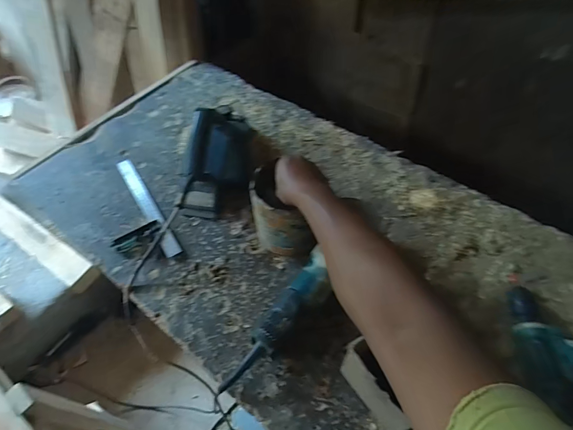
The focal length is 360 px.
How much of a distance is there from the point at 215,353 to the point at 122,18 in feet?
3.421

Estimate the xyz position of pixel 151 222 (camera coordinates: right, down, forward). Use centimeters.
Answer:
(-27.3, 1.6, 72.1)

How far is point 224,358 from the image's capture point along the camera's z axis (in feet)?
1.893

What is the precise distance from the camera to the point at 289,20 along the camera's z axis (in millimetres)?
1164

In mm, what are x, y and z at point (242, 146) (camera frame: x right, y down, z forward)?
(-93, -143, 757)

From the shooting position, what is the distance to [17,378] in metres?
1.208

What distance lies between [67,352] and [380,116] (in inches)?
55.70

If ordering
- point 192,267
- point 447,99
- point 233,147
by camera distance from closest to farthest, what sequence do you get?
point 192,267
point 233,147
point 447,99

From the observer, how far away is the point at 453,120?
1.085m

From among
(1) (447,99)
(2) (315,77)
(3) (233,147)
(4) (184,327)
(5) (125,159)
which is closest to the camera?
(4) (184,327)

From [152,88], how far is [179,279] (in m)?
0.636

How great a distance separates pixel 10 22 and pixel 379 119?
1520 millimetres

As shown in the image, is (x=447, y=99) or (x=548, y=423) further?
(x=447, y=99)

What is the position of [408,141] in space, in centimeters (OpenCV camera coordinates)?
(40.5, -24.6, 122.2)

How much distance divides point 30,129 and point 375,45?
3.933ft

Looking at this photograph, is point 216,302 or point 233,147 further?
point 233,147

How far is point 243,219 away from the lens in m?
0.737

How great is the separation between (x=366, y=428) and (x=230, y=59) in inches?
50.80

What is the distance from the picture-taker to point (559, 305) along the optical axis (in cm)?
63.7

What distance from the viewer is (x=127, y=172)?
32.03 inches

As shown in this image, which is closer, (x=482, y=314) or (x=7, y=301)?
(x=482, y=314)

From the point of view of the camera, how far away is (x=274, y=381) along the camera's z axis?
55.7cm

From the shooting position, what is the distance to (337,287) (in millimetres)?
415
